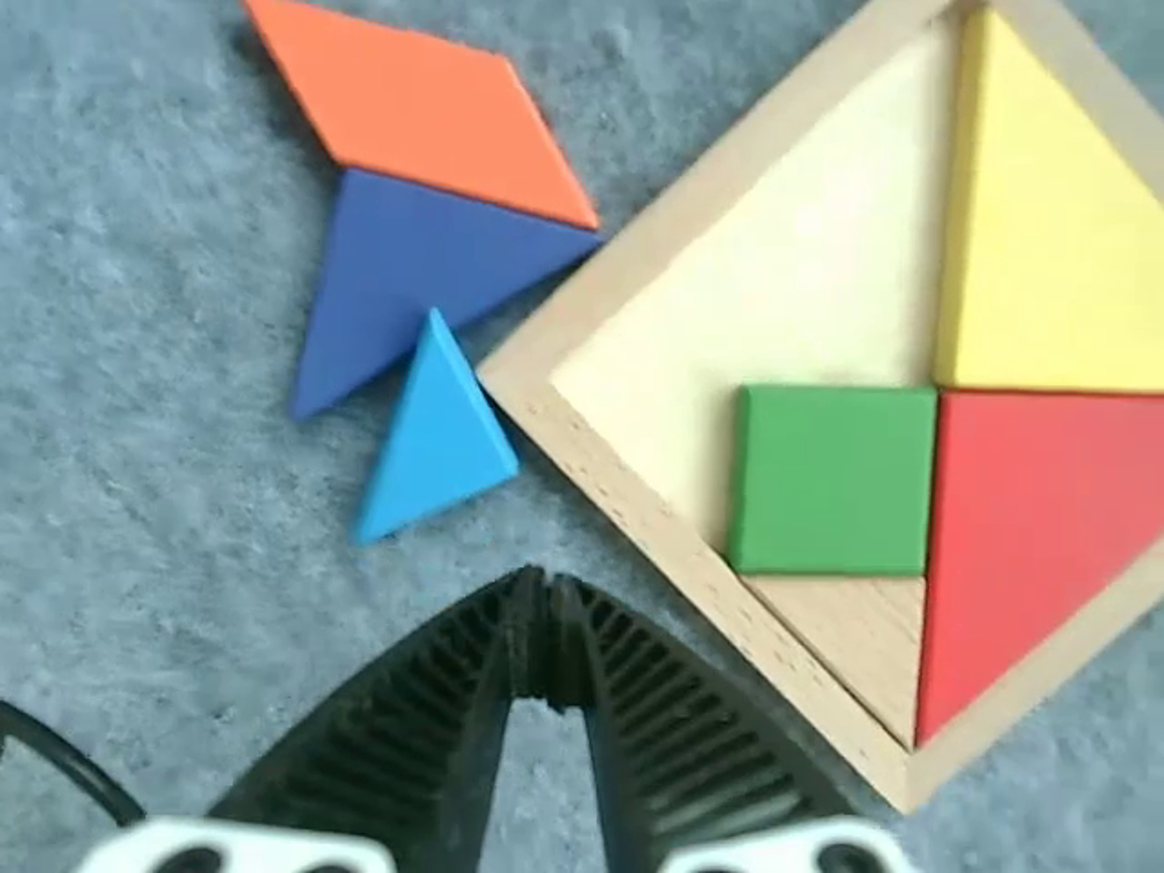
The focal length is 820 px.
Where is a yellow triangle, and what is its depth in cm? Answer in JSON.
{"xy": [1055, 219], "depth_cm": 14.7}
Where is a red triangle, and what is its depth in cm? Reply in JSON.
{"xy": [1037, 548], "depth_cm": 15.2}
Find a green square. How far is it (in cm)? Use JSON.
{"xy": [835, 477], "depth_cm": 15.0}
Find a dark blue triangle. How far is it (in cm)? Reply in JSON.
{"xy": [410, 273], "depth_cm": 14.7}
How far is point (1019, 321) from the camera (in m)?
0.15
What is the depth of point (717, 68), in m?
0.15
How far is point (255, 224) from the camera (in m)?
0.15
